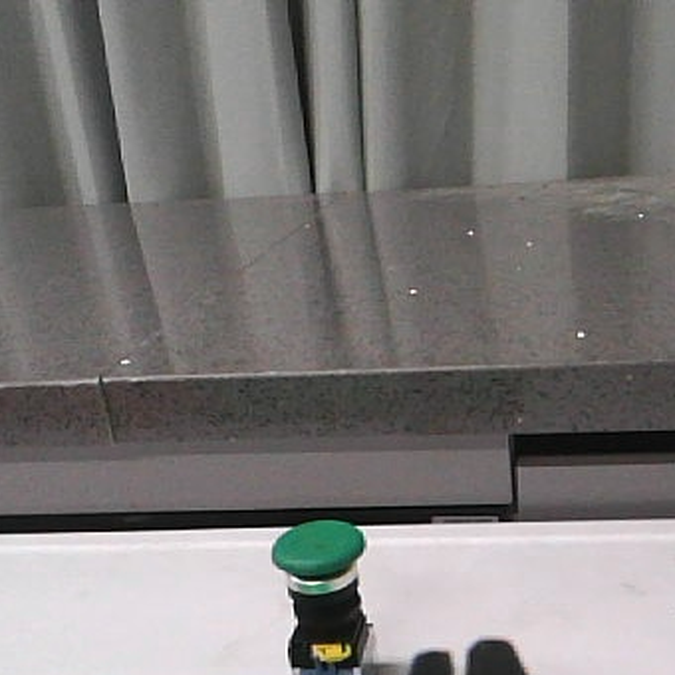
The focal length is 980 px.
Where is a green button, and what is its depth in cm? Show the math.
Position in the image: (316, 550)
Edge pixels: (272, 549), (364, 549)
Apparent size = 364 - 272 = 92 px
True size ≈ 3.7 cm
Depth = focal length * true size / apparent size = 980 * 3.7 / 92 = 39.4 cm
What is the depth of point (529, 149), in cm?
105.8
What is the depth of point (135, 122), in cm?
102.3
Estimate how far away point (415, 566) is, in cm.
52.6
